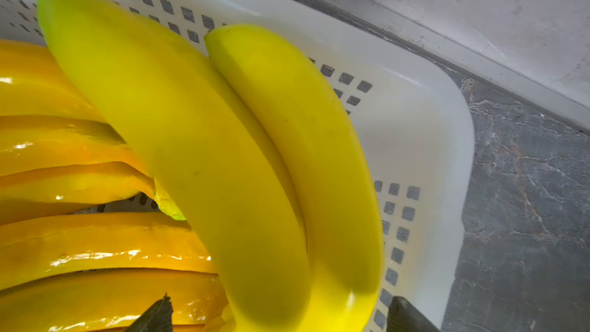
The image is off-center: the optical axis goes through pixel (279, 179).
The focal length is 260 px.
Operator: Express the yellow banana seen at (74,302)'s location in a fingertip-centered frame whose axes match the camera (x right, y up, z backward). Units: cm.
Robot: (-11.7, -1.9, -4.9)
